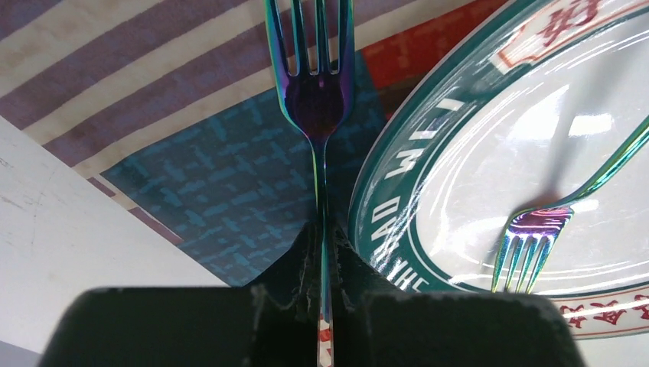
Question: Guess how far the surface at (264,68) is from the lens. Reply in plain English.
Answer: Roughly 3.9 in from the viewpoint.

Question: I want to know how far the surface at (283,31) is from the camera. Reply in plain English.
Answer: Depth: 3.6 in.

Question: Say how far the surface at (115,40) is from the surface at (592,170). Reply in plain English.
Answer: Close to 6.5 in.

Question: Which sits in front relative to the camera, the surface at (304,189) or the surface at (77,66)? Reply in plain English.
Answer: Closer: the surface at (77,66)

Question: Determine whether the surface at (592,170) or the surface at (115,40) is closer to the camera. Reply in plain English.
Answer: Going with the surface at (115,40).

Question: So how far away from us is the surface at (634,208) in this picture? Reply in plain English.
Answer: About 5.4 in.

